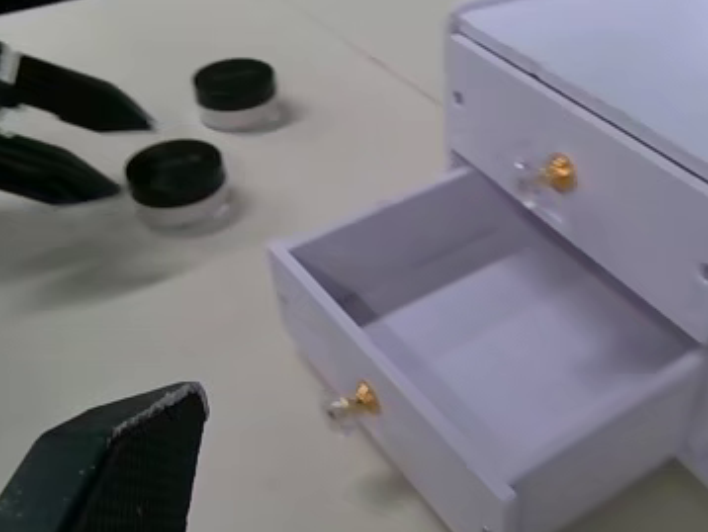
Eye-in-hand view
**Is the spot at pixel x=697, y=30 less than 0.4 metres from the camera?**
Yep

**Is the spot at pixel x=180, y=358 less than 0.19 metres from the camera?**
Nope

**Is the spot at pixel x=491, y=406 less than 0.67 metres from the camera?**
Yep

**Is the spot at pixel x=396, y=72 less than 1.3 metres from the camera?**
Yep

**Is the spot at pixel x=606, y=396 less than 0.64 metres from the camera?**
Yep

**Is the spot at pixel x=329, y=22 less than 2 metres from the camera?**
Yep

